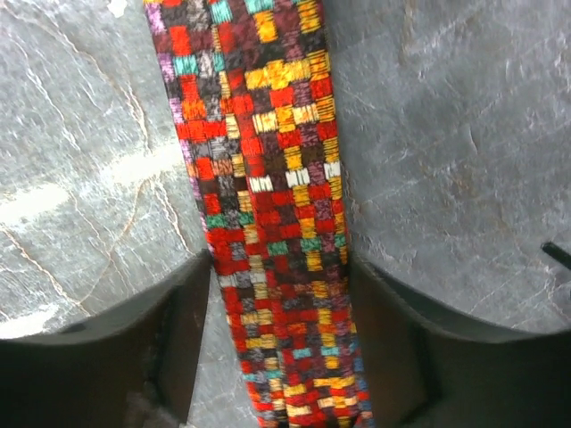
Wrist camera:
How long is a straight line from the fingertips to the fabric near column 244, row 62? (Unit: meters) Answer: 0.080 meters.
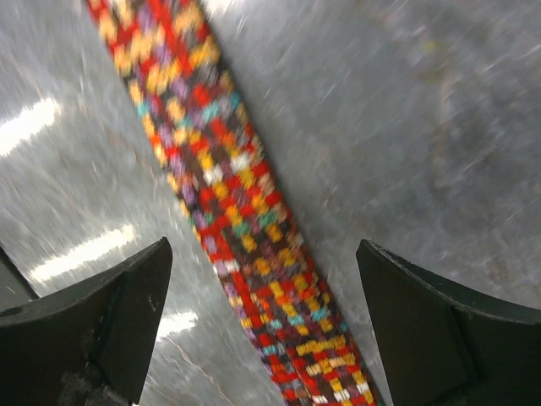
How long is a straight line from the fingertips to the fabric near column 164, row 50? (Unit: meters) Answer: 0.097 meters.
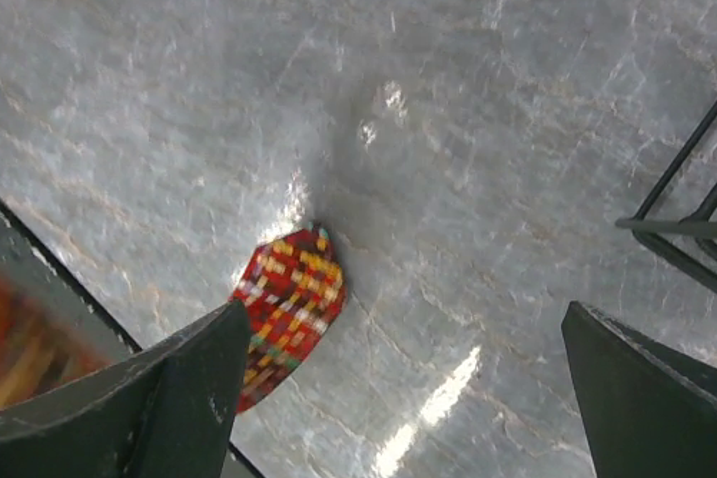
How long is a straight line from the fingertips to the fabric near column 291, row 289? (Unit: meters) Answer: 0.193 meters.
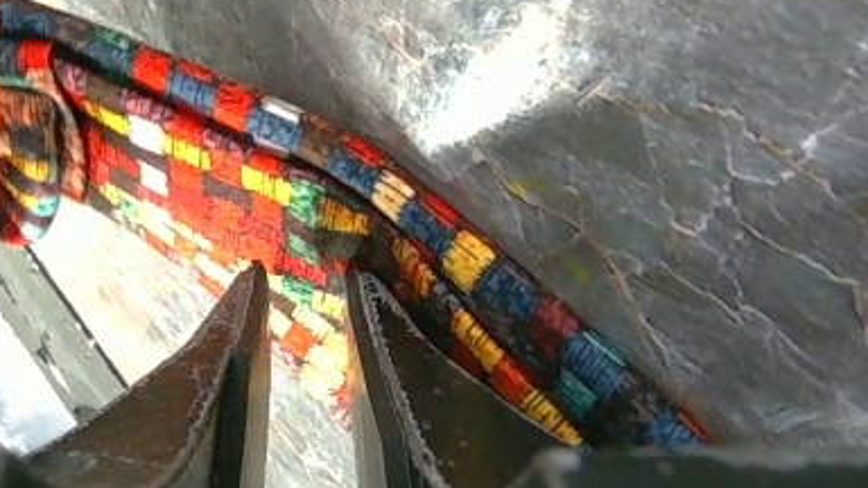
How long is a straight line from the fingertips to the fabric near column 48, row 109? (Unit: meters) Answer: 0.056 meters.
